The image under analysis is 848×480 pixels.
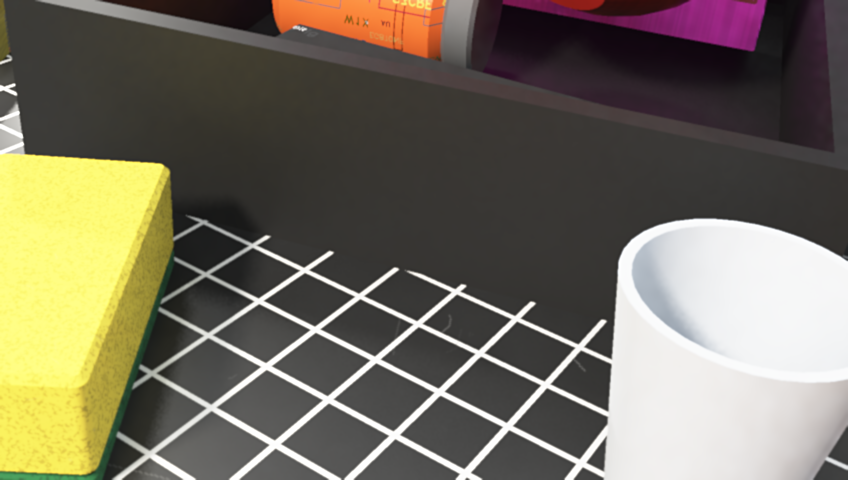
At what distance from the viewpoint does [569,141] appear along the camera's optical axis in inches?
12.97

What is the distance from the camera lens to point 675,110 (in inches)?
20.04

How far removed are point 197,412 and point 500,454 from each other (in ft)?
0.296

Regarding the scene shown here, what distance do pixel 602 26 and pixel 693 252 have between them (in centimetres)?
35.5

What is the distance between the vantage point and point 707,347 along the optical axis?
28.5 cm

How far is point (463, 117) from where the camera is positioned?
0.337m

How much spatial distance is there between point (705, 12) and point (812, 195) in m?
0.247

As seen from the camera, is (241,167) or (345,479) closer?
(345,479)

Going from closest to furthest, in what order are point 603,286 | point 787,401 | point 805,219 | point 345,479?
point 787,401, point 345,479, point 805,219, point 603,286

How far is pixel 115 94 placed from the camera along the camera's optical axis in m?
0.375

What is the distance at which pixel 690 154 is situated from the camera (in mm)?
319

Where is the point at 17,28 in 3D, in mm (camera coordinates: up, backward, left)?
(77, -373, 148)

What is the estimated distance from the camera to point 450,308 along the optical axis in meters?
0.357

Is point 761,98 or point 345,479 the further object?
point 761,98

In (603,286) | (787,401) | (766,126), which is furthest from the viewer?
(766,126)

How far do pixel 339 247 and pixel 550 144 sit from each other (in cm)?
9.2

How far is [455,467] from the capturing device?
293 millimetres

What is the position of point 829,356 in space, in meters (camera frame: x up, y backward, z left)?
(-0.030, -0.262, -0.104)

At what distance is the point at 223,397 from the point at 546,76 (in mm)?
287

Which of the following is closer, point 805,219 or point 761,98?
point 805,219

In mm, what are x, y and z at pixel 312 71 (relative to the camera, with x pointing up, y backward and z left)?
(57, -345, 38)

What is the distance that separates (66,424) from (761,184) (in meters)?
0.213

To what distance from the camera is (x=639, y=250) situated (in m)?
0.257
